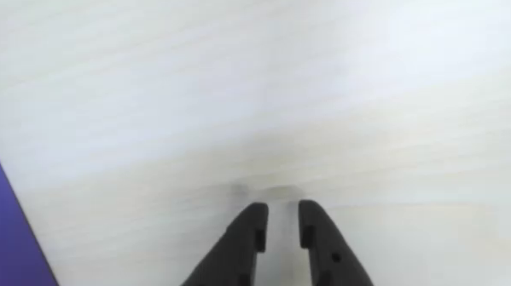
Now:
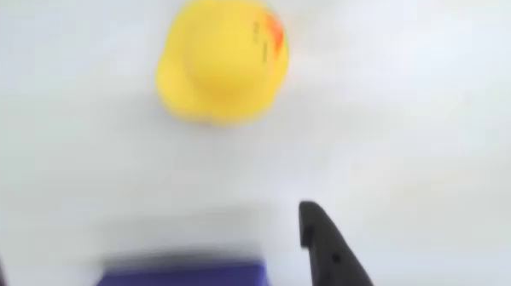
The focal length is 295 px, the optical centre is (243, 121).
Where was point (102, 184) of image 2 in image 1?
out of view
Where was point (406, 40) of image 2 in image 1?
out of view
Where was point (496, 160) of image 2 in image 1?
out of view
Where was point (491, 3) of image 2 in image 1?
out of view
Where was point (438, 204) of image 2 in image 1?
out of view
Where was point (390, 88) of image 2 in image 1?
out of view
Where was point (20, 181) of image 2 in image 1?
out of view
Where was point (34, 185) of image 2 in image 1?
out of view
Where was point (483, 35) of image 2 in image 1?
out of view
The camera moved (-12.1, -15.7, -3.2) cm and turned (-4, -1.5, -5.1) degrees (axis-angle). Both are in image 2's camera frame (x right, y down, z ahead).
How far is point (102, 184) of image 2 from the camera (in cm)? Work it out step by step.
Same point in image 1: out of view, so can't triangulate
Depth by eye ~ 17.5 cm
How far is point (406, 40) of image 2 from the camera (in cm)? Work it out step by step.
Same point in image 1: out of view, so can't triangulate
Depth by eye ~ 14.4 cm
